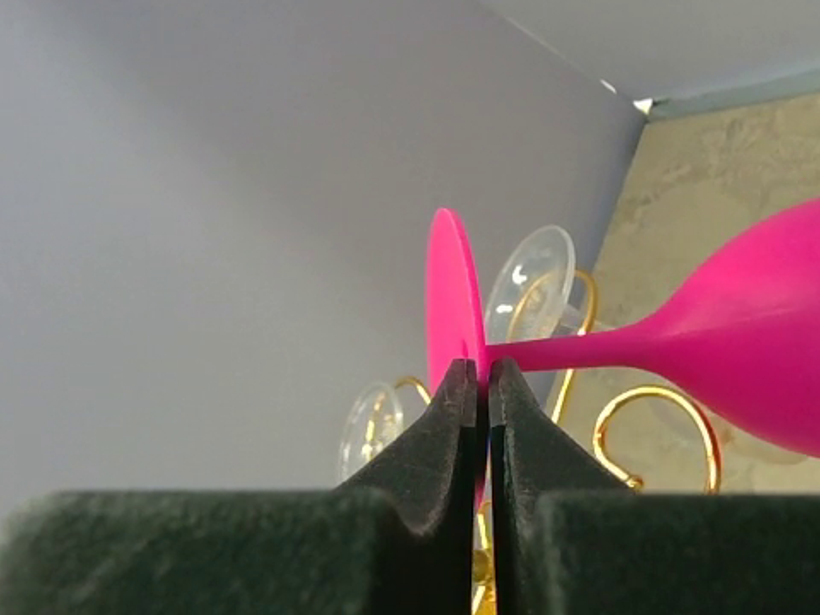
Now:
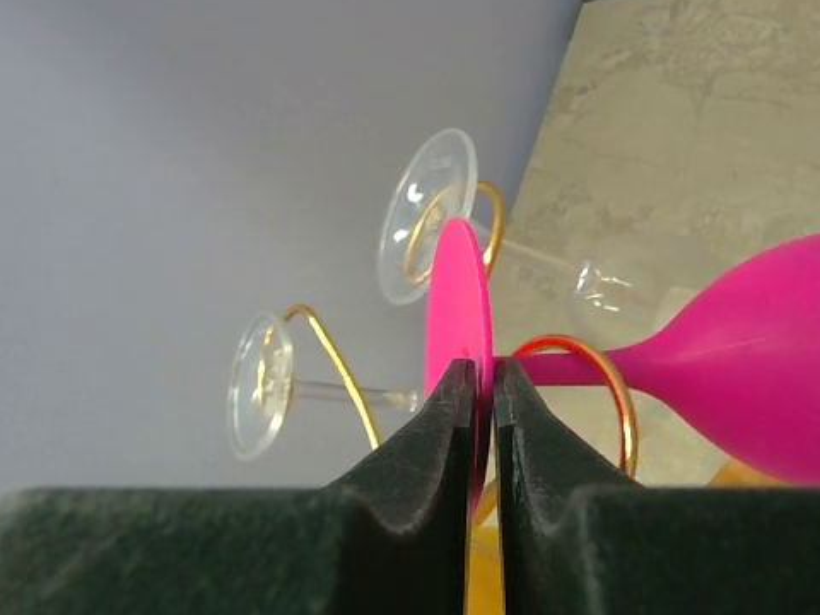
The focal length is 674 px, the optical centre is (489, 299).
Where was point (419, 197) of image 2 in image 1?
[522, 279]
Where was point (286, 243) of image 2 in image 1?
[369, 335]
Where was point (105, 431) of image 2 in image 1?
hidden
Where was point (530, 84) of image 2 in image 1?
[596, 196]
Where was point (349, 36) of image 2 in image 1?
[435, 153]
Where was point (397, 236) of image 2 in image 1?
[500, 309]
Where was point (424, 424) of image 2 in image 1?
on the gripper
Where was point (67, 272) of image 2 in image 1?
[178, 355]
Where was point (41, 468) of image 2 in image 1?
hidden
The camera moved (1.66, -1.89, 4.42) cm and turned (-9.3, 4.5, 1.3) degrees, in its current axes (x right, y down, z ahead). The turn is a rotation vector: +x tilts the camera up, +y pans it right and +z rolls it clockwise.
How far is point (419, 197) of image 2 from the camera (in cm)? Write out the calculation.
Same point in image 1: (522, 279)
Lens distortion: small
With the camera's turn undone = (522, 279) rotated by (9.3, -4.5, -1.3) degrees = (467, 168)
Shift in x = 467 - 419 = 48 px
Pixels from centre = 467 - 489 = -22 px
Depth = (focal length · move right - pixels from centre · move ahead) / shift = (674 · 1.66 - (-22) · 4.42) / 48 = (1118.84 - (-97.24)) / 48 = 1216.08 / 48 = 25.3 cm
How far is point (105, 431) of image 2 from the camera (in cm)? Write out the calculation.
Same point in image 1: hidden, so can't triangulate
Estimated depth ≈ 64.0 cm
